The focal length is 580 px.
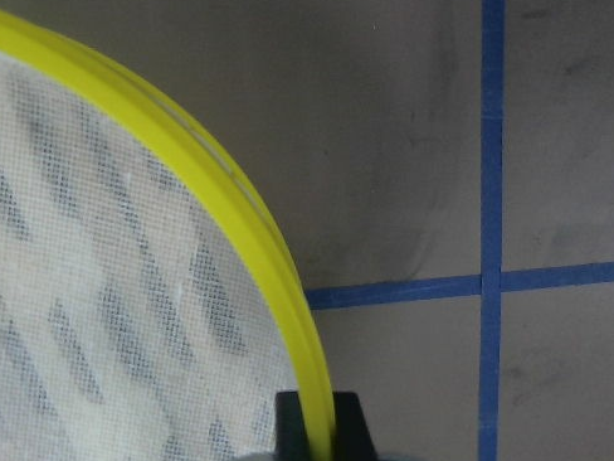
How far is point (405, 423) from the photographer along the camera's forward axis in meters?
0.28

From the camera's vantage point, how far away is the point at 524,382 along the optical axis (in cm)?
29.0

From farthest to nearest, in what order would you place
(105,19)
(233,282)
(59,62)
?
(105,19), (233,282), (59,62)

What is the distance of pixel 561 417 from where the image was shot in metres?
0.30

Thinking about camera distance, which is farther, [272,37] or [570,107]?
[570,107]

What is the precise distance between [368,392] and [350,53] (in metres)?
0.15

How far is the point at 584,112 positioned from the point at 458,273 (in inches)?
3.58

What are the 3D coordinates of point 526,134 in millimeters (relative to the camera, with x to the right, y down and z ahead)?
(97, -43, 262)

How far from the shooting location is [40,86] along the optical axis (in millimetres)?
137

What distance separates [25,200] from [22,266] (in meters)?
0.02

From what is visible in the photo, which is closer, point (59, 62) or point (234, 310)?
point (59, 62)

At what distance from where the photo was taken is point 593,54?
25.9cm

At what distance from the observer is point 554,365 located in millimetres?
290

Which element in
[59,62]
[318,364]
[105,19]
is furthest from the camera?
[105,19]

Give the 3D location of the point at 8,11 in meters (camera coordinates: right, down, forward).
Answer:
(-0.116, -0.085, 0.218)

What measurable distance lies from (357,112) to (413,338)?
0.352 ft

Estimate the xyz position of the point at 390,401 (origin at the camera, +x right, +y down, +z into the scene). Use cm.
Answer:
(3.9, 8.1, 28.1)

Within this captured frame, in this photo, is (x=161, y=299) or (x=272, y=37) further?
(x=272, y=37)

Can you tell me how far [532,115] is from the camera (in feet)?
0.85

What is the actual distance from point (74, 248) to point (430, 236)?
0.16m

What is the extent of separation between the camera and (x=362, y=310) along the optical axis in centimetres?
26.9

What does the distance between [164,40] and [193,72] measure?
0.055 ft

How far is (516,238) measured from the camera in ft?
0.89
